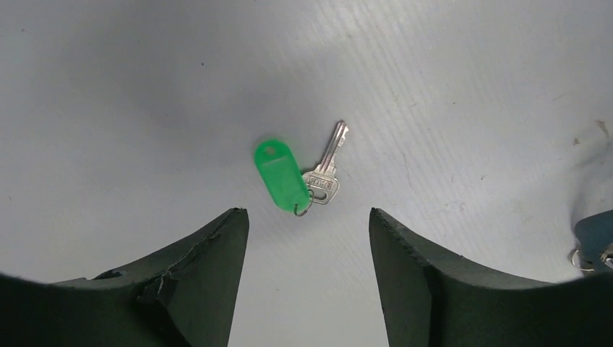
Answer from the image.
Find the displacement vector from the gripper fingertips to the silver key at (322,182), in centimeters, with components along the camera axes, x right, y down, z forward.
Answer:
(0.9, -1.4, 4.4)
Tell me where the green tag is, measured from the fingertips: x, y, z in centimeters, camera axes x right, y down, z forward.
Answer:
(-2.0, -2.9, 3.1)
